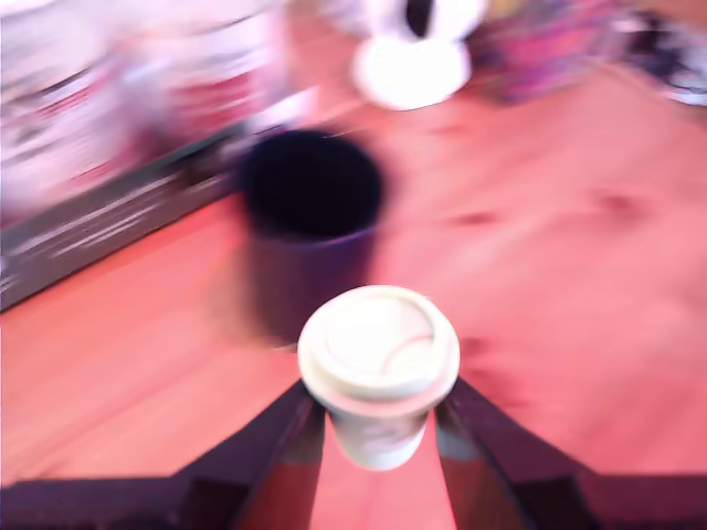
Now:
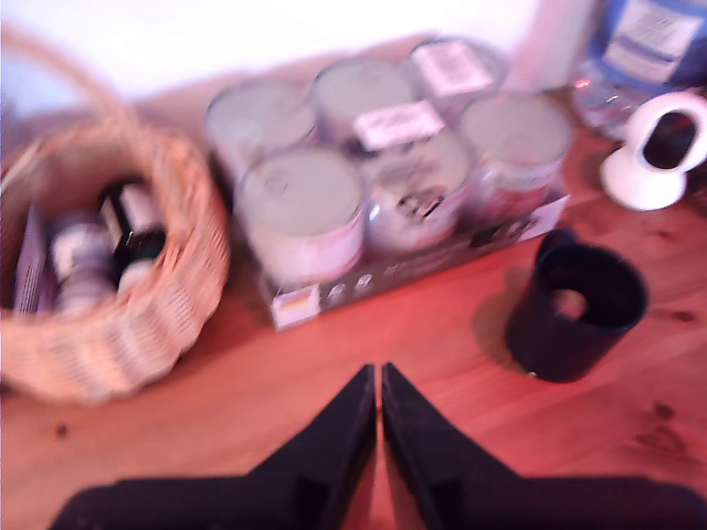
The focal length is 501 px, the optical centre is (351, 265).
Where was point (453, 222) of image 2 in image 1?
[115, 149]
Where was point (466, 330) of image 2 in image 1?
[192, 309]
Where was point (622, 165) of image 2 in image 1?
[374, 53]
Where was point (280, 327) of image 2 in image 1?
out of view
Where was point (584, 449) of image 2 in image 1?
hidden
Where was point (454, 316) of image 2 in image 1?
[173, 292]
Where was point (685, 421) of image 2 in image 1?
[503, 350]
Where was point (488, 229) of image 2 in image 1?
[191, 153]
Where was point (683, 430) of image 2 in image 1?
[503, 364]
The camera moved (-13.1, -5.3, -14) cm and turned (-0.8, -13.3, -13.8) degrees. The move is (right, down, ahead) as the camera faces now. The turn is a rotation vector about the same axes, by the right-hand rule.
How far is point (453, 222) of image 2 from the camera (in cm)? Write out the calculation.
In image 1: (115, 149)
Lens distortion: small
Without the rotation = (115, 149) rotated by (0.8, 13.3, 13.8) degrees = (276, 114)
Shift in x = 276 - 453 = -177 px
Pixels from centre = 276 - 351 = -75 px
Depth = (focal length * move right - pixels from centre * move ahead) / shift = (501 * (-13.1) - (-75) * (-14)) / (-177) = (-6563.1 - 1050) / (-177) = -7613.1 / (-177) = 43.0 cm
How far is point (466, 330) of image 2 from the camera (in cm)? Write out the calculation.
In image 1: (192, 309)
Lens distortion: small
Without the rotation = (192, 309) rotated by (0.8, 13.3, 13.8) degrees = (308, 276)
Shift in x = 308 - 466 = -158 px
Pixels from centre = 308 - 351 = -43 px
Depth = (focal length * move right - pixels from centre * move ahead) / shift = (501 * (-13.1) - (-43) * (-14)) / (-158) = (-6563.1 - 602) / (-158) = -7165.1 / (-158) = 45.3 cm
